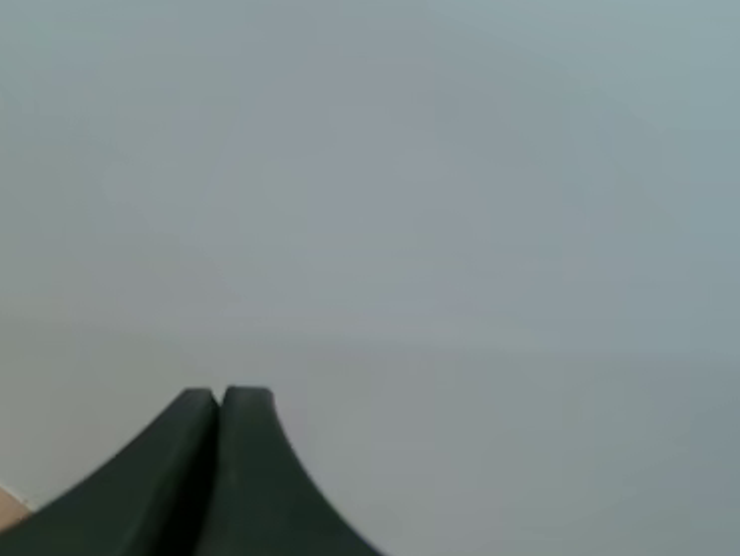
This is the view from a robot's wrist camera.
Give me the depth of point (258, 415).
10.9 cm
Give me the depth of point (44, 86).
31.6 cm
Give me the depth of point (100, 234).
35.2 cm
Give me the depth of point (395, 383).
34.1 cm
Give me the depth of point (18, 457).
47.1 cm
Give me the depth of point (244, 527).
7.5 cm
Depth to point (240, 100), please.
29.1 cm
